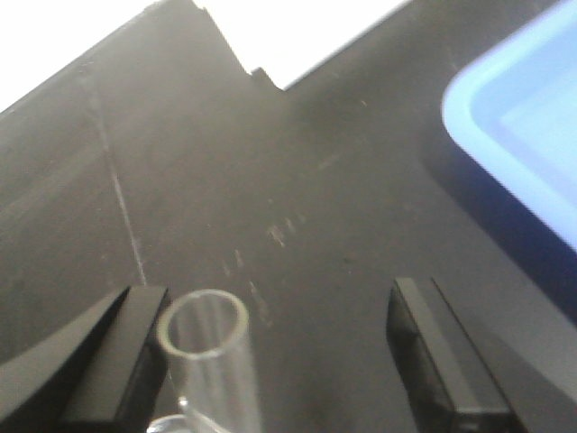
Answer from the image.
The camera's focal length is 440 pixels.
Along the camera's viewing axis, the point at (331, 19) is 32.2 cm out.
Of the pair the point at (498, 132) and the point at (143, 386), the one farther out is the point at (498, 132).
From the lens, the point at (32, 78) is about 54.7 cm away.
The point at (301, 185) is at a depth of 31.3 cm.
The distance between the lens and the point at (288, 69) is 34.5 cm.
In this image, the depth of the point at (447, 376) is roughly 8.0 cm.
